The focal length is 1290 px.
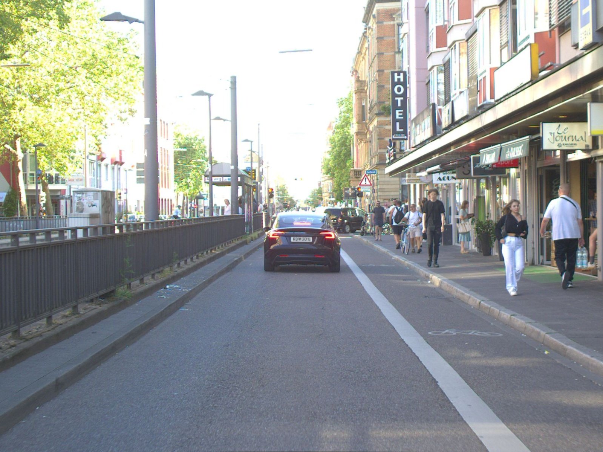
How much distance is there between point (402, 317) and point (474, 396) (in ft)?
29.1

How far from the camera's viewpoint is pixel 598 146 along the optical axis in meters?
22.8

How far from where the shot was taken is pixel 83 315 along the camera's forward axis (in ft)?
45.8

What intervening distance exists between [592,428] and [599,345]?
5.18 meters

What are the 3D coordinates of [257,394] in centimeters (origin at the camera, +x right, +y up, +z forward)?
(-38, -143, 1099)

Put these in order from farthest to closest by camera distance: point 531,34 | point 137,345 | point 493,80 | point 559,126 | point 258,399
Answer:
point 493,80, point 531,34, point 559,126, point 137,345, point 258,399

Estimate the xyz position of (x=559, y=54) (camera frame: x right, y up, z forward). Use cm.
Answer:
(533, 353, 2670)

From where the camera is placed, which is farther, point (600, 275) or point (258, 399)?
point (600, 275)

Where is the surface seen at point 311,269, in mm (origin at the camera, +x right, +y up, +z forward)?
(228, -1005, 30016)

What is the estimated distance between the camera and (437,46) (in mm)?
52923

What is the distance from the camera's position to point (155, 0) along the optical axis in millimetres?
23445

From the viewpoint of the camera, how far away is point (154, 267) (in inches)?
792

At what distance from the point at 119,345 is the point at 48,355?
200 cm

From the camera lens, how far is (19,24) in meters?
57.5

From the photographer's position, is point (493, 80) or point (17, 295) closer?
point (17, 295)

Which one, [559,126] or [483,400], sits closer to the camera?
[483,400]

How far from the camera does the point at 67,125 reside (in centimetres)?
7876

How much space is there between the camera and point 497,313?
64.0 feet

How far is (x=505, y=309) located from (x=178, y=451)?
12.5 m

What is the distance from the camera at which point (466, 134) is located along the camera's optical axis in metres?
38.5

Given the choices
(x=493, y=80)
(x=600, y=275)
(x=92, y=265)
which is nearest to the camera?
(x=92, y=265)

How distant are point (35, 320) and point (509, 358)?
5.37 metres

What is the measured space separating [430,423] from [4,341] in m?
3.58
